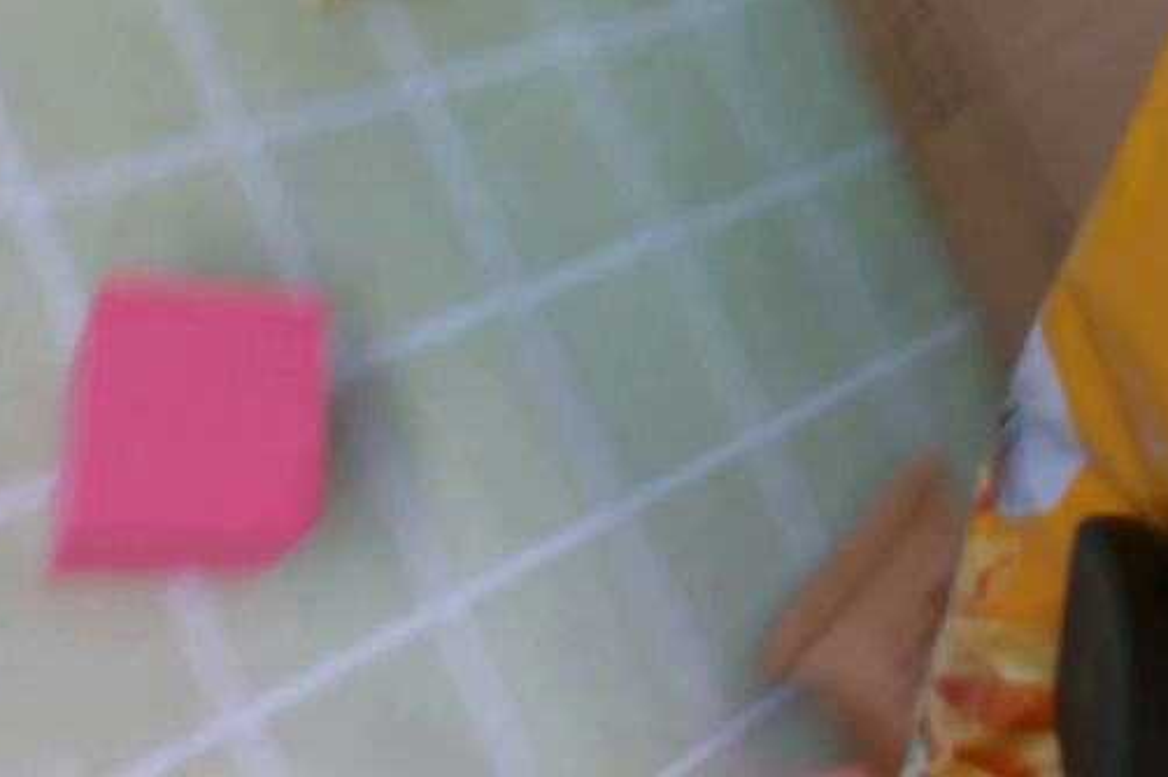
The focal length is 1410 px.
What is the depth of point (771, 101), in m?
0.327
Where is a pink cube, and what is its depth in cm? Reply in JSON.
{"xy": [198, 417], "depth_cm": 21.2}
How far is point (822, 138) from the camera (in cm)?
33.1
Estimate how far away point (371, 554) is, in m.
0.251
